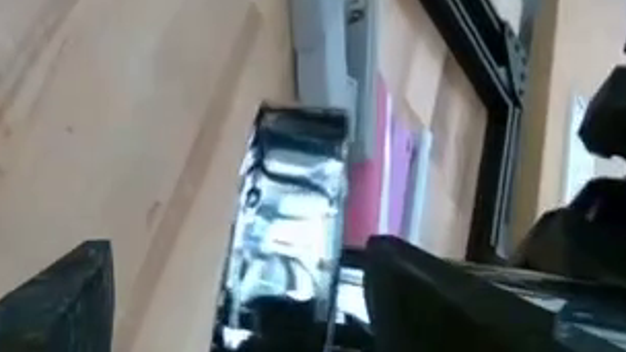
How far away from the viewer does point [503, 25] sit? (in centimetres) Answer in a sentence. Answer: Relative to the camera, point [503, 25] sits at a depth of 63.5 centimetres.
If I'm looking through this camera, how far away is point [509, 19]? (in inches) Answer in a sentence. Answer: In this image, the depth of point [509, 19] is roughly 27.1 inches.
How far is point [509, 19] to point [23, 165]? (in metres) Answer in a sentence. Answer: The straight-line distance between point [509, 19] and point [23, 165] is 0.552 metres.
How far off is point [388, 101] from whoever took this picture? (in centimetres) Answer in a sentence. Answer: Measured from the camera, point [388, 101] is 43.7 centimetres away.
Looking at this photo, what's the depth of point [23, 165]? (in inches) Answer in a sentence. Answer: Point [23, 165] is at a depth of 9.8 inches.
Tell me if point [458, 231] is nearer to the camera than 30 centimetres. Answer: No
